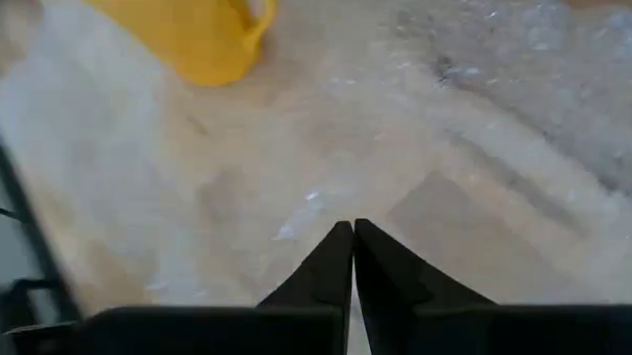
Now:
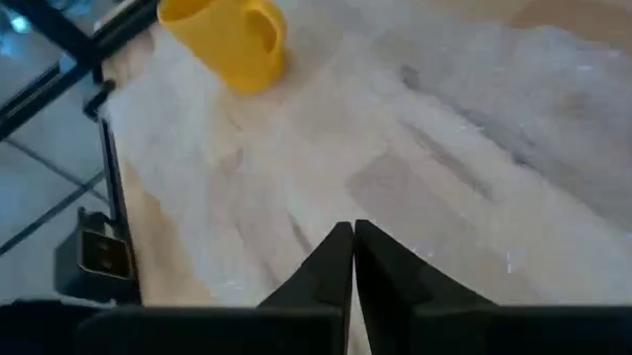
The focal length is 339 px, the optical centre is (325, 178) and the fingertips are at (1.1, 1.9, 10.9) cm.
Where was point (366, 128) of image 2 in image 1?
[397, 140]
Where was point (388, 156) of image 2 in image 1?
[435, 180]
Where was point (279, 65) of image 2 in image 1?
[255, 50]
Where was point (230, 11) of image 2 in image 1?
out of view
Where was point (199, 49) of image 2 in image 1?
[137, 28]
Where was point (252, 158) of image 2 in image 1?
[238, 179]
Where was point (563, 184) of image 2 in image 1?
out of view
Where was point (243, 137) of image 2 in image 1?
[219, 150]
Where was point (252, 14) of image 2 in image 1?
out of view
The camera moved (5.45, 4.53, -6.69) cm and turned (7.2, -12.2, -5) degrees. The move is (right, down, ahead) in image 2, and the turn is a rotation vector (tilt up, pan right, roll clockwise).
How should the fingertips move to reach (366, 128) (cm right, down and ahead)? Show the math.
In image 1: (397, 140)
Lens distortion: small
Corrected for the turn = (397, 140) rotated by (-7.2, 12.2, 5) degrees = (478, 192)
Disparity in x = 478 − 366 = 112 px
Pixels from centre = 478 − 325 = 153 px
Depth = (focal length × move right − pixels from centre × move ahead) ÷ disparity = (339 × 5.45 − 153 × (-6.69)) ÷ 112 = (1847.55 − (-1023.57)) ÷ 112 = 2871.12 ÷ 112 = 25.6 cm
Right of the camera = (x − centre x) × depth ÷ focal length = (366 − 325) × 25.6 ÷ 339 = 3.1 cm
Down from the camera = (y − centre y) × depth ÷ focal length = (128 − 178) × 25.6 ÷ 339 = -3.8 cm
From the fingertips = (right, down, depth) − fingertips = (3.1, -3.8, 25.6) − (1.1, 1.9, 10.9) = (2.0, -5.7, 14.7) cm
Would the fingertips close on that exact spot? no
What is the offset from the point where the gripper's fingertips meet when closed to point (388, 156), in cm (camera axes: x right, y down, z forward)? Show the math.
In image 1: (435, 180)
Lens distortion: small
Corrected for the turn = (435, 180) rotated by (-7.2, 12.2, 5) degrees = (521, 239)
Disparity in x = 521 − 388 = 133 px
Pixels from centre = 521 − 325 = 196 px
Depth = (focal length × move right − pixels from centre × move ahead) ÷ disparity = (339 × 5.45 − 196 × (-6.69)) ÷ 133 = (1847.55 − (-1311.24)) ÷ 133 = 3158.79 ÷ 133 = 23.8 cm
Right of the camera = (x − centre x) × depth ÷ focal length = (388 − 325) × 23.8 ÷ 339 = 4.4 cm
Down from the camera = (y − centre y) × depth ÷ focal length = (156 − 178) × 23.8 ÷ 339 = -1.5 cm
From the fingertips = (right, down, depth) − fingertips = (4.4, -1.5, 23.8) − (1.1, 1.9, 10.9) = (3.3, -3.4, 12.9) cm
Would the fingertips close on that exact spot? no
